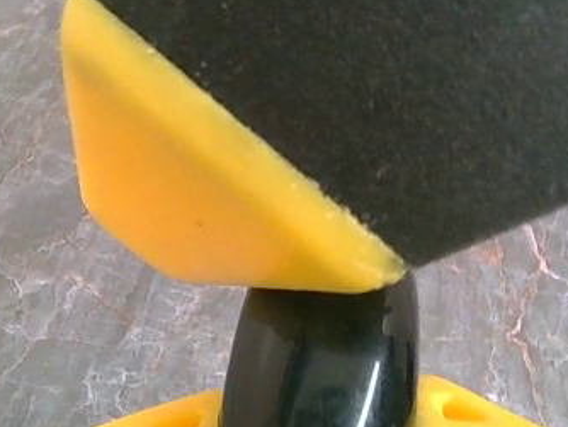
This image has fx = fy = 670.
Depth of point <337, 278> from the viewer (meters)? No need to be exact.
0.06 m.
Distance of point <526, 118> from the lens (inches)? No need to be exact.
2 in.
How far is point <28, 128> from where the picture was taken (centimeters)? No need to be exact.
36 cm.
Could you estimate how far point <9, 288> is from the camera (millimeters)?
306 mm.
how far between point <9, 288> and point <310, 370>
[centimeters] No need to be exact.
27 cm.
